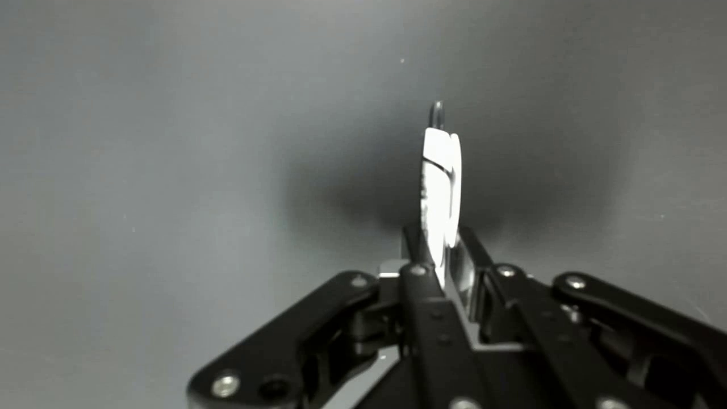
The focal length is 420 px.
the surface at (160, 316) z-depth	0.182 m.
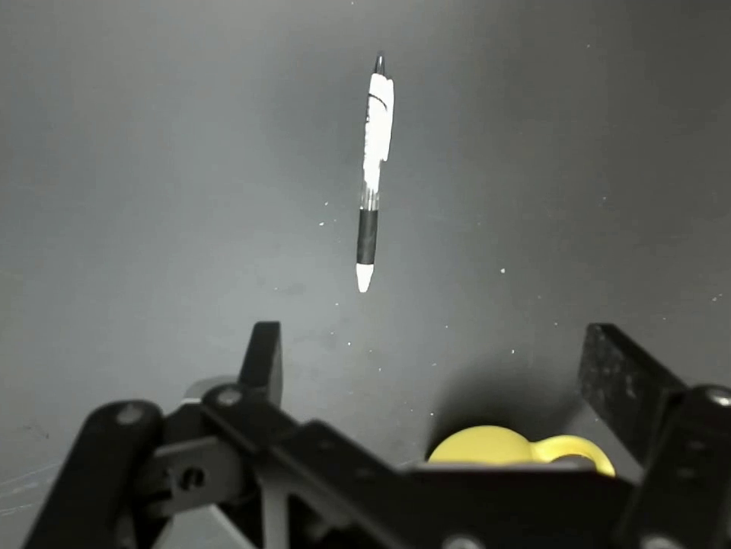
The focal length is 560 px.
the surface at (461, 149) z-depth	0.339 m.
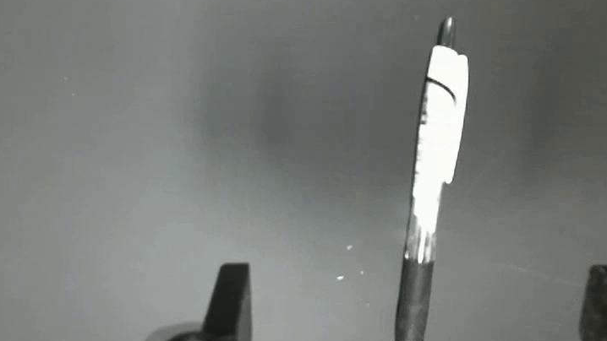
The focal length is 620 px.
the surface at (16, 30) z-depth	0.219 m.
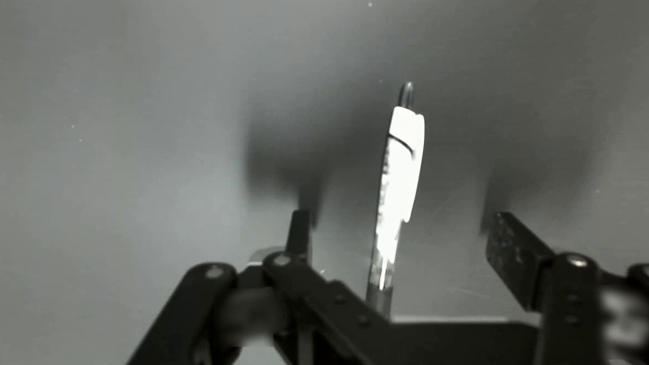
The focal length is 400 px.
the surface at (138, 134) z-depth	0.165 m.
